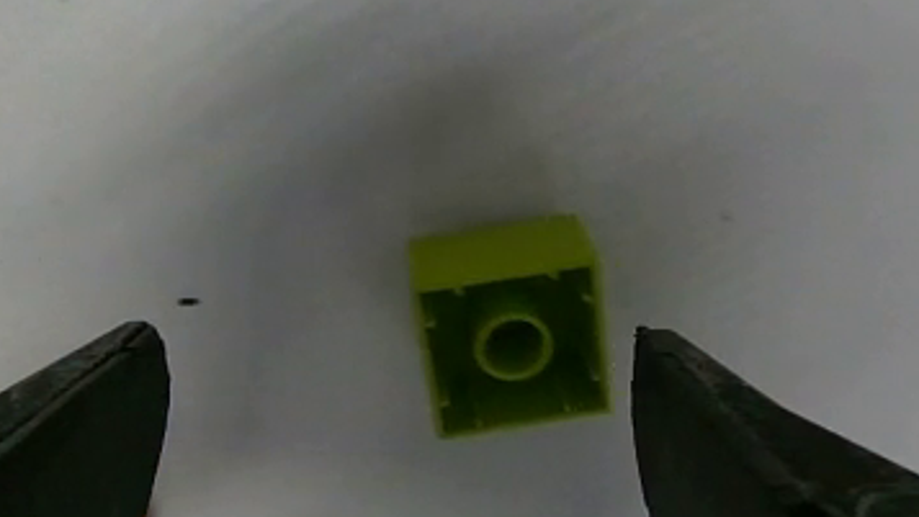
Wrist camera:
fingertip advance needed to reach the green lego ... 1.7 cm
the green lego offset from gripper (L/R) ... right: 1.9 cm
